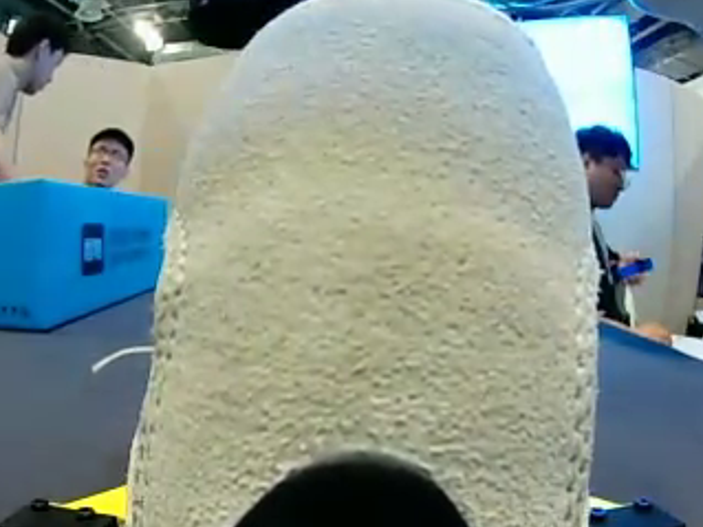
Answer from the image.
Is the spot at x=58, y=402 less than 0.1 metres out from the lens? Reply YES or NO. NO
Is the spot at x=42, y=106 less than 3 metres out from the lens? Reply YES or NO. YES
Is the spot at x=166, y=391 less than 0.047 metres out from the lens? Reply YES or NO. NO
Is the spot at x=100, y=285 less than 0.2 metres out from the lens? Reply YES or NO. NO
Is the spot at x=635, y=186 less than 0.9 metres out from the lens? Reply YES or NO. NO
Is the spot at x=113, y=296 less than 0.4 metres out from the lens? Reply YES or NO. NO
